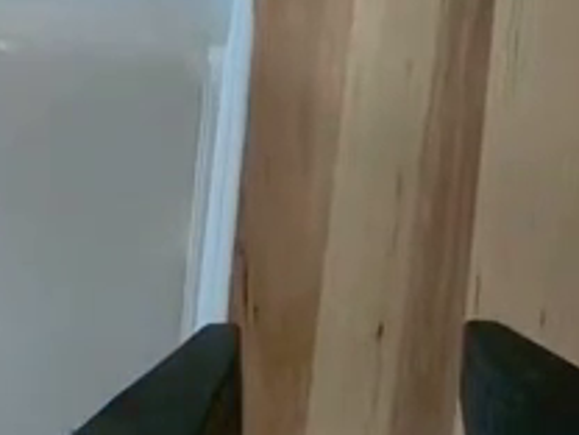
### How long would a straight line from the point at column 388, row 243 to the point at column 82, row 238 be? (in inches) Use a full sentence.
Between the point at column 388, row 243 and the point at column 82, row 238, the distance is 3.6 inches.

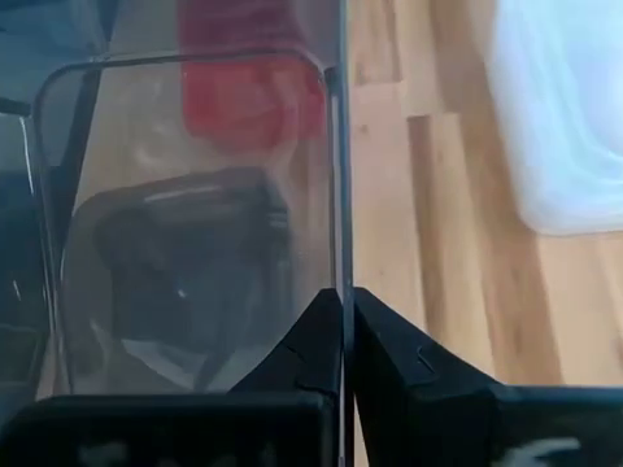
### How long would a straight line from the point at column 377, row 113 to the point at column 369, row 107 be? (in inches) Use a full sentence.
Between the point at column 377, row 113 and the point at column 369, row 107, the distance is 0.4 inches.

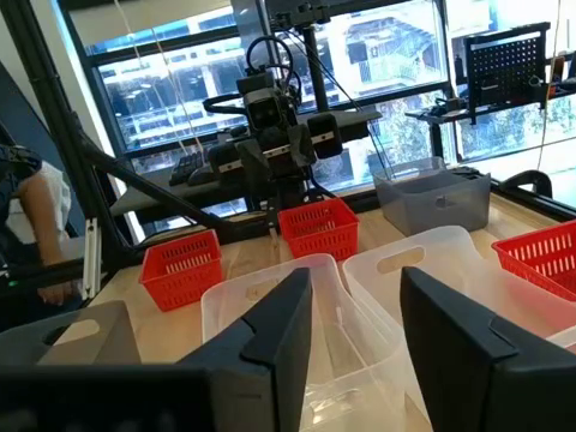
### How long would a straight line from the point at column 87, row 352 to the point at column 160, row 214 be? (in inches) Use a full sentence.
Between the point at column 87, row 352 and the point at column 160, row 214, the distance is 17.2 inches.

